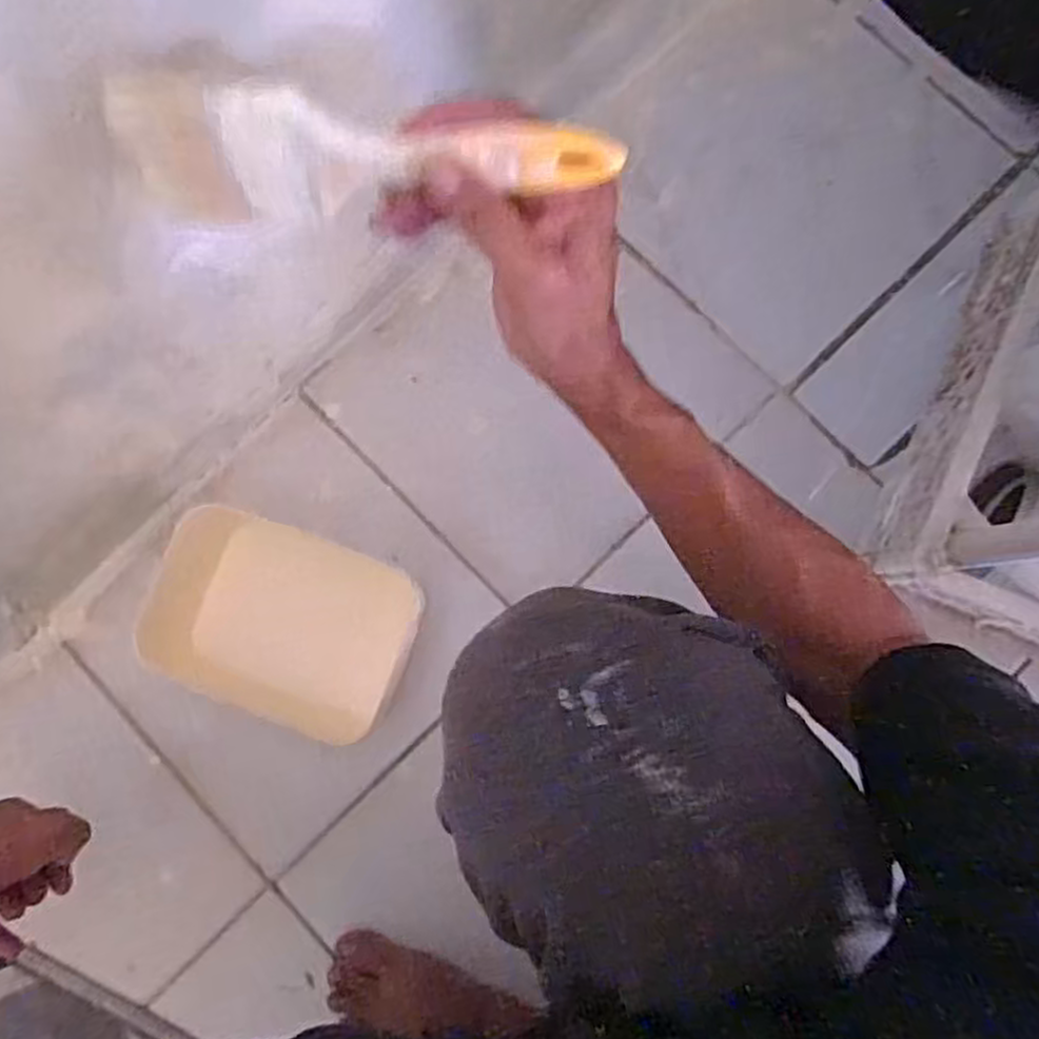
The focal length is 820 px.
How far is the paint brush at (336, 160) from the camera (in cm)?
33.9
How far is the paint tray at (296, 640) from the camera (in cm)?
66.0
